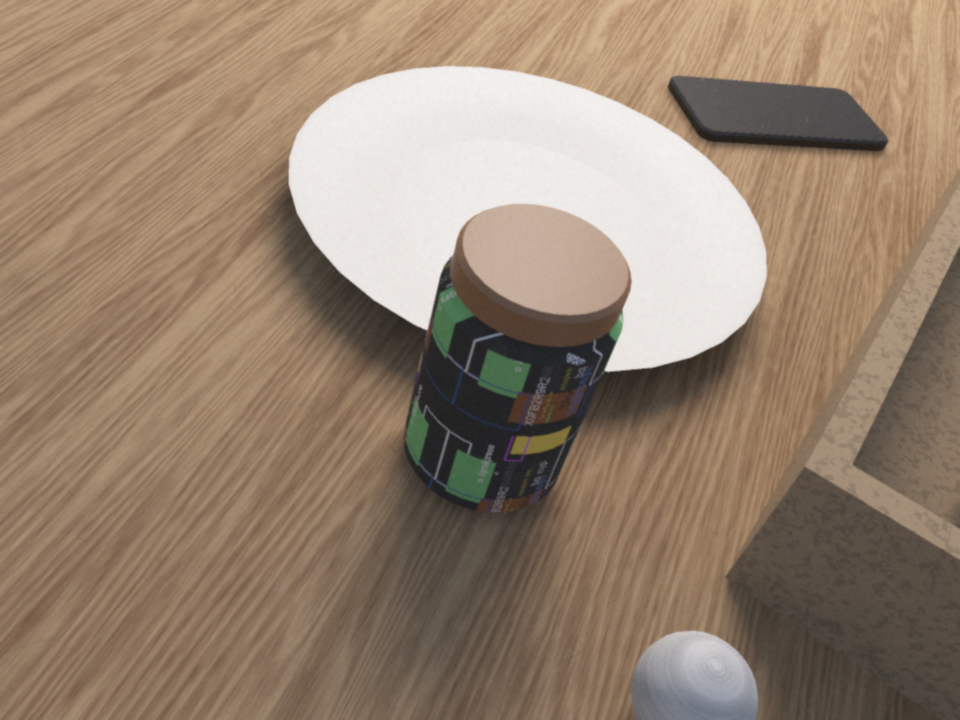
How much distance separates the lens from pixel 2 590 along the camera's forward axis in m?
0.325

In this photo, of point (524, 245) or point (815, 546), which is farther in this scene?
point (815, 546)

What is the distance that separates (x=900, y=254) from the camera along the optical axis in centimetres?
59.6

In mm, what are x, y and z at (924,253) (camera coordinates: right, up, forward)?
(214, 51, 458)

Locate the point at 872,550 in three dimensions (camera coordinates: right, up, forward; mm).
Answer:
(142, -69, 343)

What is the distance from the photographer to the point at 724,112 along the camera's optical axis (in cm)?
66.2

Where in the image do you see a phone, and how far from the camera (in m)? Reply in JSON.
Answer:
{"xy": [775, 114], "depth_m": 0.675}

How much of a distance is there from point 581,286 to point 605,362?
33 millimetres

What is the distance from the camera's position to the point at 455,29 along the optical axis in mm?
683

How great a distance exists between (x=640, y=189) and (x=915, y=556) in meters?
0.300

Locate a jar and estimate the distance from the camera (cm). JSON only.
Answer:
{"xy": [513, 354], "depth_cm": 32.3}

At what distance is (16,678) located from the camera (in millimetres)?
306

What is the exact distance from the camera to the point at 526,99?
60.4 centimetres

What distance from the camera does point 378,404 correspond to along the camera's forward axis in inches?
16.51

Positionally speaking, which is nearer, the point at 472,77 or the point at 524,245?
the point at 524,245

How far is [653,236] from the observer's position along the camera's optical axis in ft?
1.792

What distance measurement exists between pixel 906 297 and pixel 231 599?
12.44 inches

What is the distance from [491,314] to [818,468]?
5.17 inches
